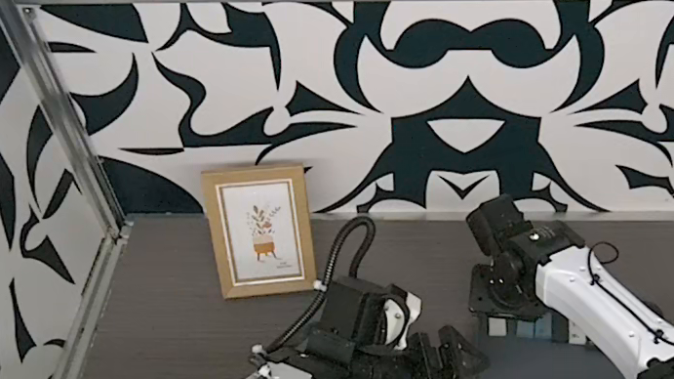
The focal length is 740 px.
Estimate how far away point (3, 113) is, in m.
0.952
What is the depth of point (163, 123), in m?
1.126
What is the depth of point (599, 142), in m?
1.170
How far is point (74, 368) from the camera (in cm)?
107.9
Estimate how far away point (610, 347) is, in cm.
71.4
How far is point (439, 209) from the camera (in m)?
1.248
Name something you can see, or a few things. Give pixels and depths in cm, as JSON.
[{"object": "wooden picture frame", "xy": [263, 231], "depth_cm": 108.1}]
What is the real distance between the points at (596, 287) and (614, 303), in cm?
2.7
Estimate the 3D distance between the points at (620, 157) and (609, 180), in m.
0.050
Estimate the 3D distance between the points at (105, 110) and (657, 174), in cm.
87.1
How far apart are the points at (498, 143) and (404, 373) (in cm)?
49.0
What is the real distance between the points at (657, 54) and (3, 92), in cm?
88.9
